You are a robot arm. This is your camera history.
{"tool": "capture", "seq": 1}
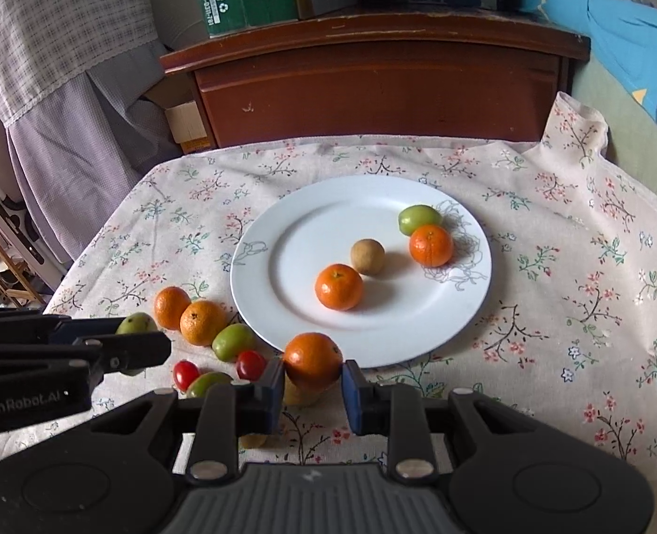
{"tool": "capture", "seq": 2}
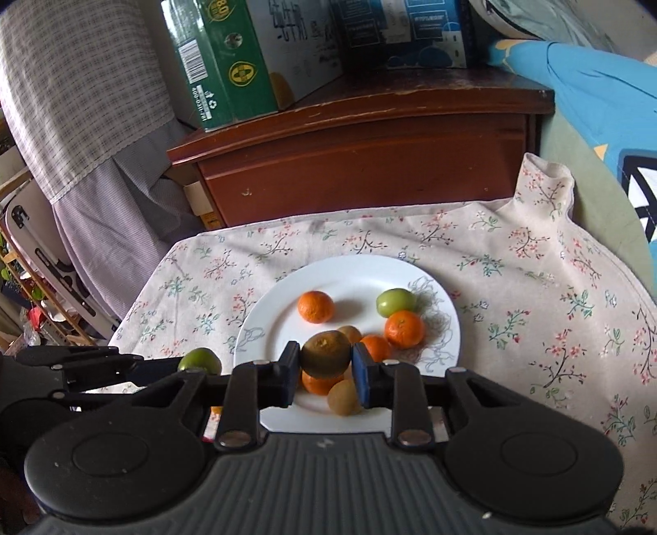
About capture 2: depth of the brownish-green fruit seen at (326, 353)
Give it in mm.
133 mm from the camera.
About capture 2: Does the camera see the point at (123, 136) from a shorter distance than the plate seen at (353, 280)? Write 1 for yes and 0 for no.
0
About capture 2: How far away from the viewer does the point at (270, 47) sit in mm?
Close to 269 mm.
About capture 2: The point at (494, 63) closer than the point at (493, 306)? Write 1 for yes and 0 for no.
0
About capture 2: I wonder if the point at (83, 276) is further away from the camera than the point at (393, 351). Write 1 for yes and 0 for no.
1
